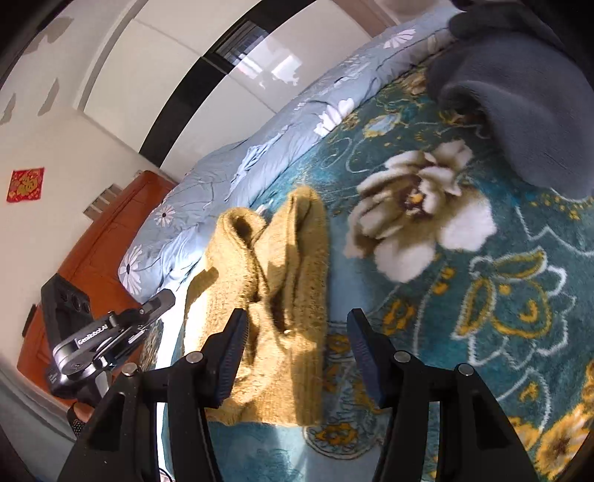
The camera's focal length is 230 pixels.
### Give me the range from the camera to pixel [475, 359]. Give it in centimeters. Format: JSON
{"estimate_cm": 8.6}

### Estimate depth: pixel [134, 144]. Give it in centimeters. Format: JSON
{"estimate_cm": 155.1}

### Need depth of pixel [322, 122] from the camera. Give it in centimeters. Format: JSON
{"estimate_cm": 45.2}

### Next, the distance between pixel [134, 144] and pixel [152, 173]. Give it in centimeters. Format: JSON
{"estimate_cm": 49.2}

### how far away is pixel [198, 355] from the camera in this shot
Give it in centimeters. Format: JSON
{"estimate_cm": 7.7}

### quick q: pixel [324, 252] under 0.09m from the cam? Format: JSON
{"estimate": false}

